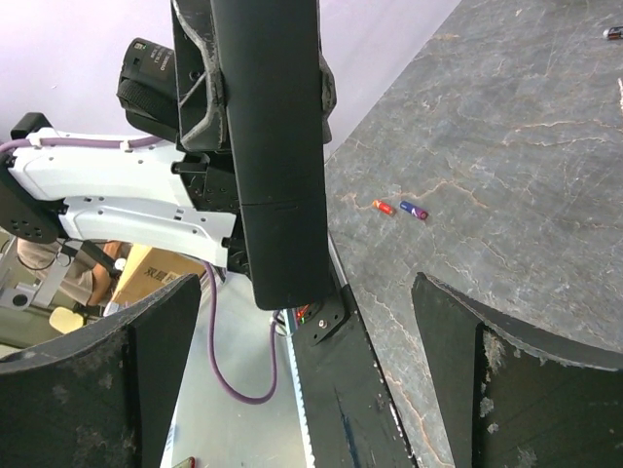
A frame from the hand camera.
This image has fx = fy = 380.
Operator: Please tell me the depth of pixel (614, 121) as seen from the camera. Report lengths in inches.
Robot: 12.3 in.
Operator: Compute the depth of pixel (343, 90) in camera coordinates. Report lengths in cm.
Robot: 69.2 cm.
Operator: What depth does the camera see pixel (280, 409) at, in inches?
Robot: 19.0 in.
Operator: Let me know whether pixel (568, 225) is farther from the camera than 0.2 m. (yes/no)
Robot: Yes.
